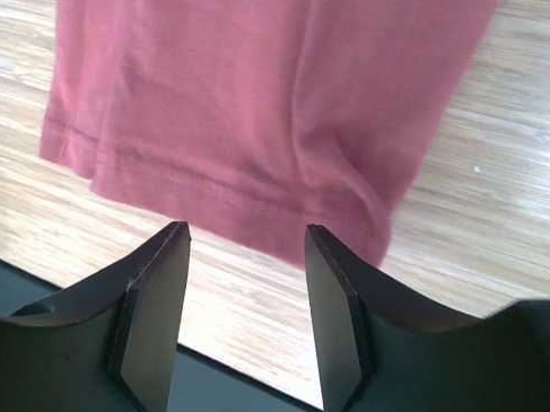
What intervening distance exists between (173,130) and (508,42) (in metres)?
0.13

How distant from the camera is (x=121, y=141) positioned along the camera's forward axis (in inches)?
7.89

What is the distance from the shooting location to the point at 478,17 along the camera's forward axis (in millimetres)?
145

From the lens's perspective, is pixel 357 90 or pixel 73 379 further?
pixel 357 90

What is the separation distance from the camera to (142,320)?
91mm

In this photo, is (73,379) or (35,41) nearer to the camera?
(73,379)

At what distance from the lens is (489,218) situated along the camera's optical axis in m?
0.17

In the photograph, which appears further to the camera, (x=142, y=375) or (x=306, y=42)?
(x=306, y=42)

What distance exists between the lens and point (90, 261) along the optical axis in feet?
0.86

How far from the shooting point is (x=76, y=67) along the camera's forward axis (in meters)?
0.21

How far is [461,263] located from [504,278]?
0.02 metres

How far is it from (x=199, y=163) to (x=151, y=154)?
2.4cm

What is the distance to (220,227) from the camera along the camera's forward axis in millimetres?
203

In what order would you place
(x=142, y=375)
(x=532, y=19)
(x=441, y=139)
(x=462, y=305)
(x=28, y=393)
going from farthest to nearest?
1. (x=462, y=305)
2. (x=441, y=139)
3. (x=532, y=19)
4. (x=142, y=375)
5. (x=28, y=393)

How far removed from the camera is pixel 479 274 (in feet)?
0.60

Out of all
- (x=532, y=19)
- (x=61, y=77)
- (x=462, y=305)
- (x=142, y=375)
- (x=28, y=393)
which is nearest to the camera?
(x=28, y=393)

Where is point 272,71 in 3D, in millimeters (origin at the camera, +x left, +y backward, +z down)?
(1, -172, -53)

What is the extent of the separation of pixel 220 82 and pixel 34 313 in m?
0.13

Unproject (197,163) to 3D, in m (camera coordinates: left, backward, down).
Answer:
(0.035, -0.197, -0.019)

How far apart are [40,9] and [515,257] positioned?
0.24 m

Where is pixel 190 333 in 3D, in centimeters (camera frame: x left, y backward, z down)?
(4.9, -25.4, 7.3)

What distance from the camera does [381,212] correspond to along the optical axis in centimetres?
17.9
